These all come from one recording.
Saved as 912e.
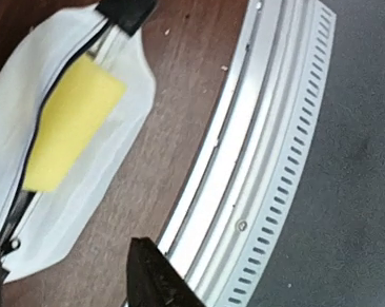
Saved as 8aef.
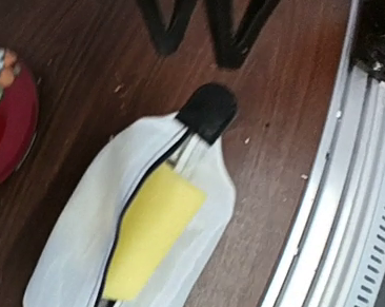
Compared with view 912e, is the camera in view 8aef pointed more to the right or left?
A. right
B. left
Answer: B
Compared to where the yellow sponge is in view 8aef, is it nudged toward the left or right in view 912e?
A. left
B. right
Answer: A
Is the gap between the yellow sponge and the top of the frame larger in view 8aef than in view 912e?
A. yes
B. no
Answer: A
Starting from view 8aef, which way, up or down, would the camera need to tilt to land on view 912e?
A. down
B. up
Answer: A
